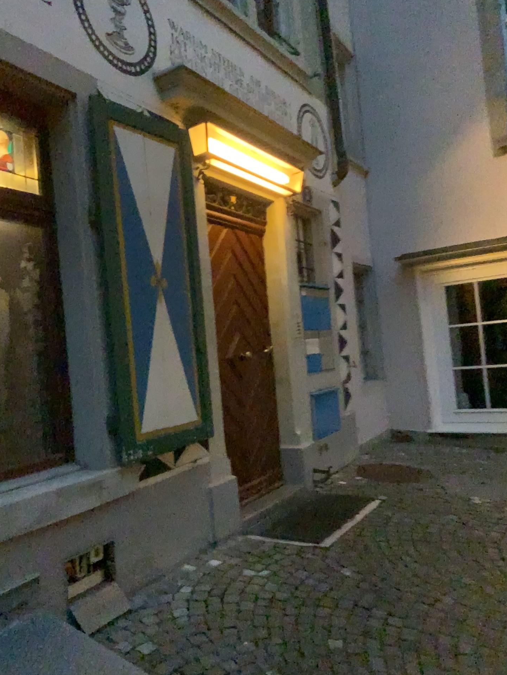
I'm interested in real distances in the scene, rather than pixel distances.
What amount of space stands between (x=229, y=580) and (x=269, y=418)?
1790 mm

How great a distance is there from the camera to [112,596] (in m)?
2.79

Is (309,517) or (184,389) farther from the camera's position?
(309,517)

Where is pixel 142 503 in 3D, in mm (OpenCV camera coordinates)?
(-595, 889, 3024)

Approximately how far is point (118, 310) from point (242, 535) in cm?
171

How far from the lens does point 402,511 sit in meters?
3.96

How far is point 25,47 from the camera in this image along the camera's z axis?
2584 millimetres

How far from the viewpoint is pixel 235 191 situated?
4.41 m

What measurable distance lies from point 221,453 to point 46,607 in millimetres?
1486

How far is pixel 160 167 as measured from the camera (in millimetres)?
3247

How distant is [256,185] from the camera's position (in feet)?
14.5

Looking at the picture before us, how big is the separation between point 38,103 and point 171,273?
43.6 inches

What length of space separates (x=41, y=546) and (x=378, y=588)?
166 cm

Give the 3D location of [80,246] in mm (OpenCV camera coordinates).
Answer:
(-895, -471, 2920)

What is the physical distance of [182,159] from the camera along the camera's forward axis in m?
3.40

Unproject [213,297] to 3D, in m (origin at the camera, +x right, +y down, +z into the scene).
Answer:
(-0.29, -0.29, 4.04)

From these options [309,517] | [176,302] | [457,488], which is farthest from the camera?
[457,488]

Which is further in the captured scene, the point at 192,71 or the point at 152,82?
the point at 192,71

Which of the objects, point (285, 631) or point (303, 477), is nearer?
point (285, 631)

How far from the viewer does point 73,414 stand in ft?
9.51

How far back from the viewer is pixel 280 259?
4.83 m

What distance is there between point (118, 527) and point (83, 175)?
1.81 meters

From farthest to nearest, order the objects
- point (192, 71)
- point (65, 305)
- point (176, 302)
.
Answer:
point (192, 71) → point (176, 302) → point (65, 305)
